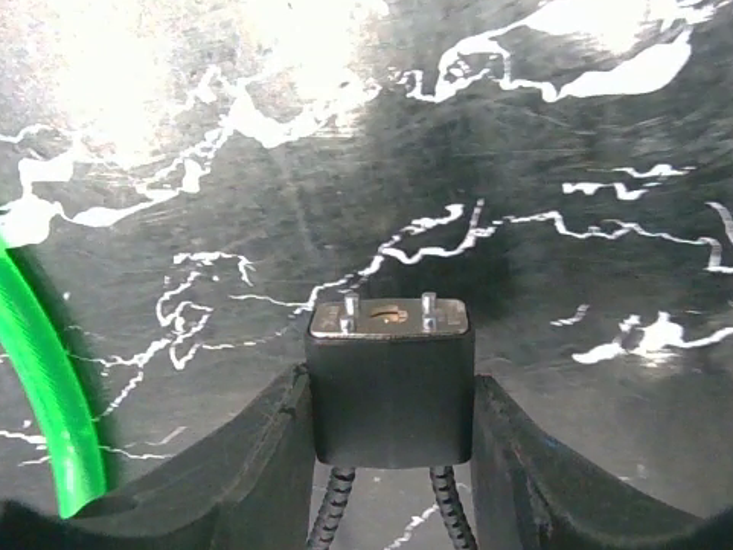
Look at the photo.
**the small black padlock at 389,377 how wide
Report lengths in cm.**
3.2 cm

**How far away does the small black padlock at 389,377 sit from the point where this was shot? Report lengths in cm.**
12.9 cm

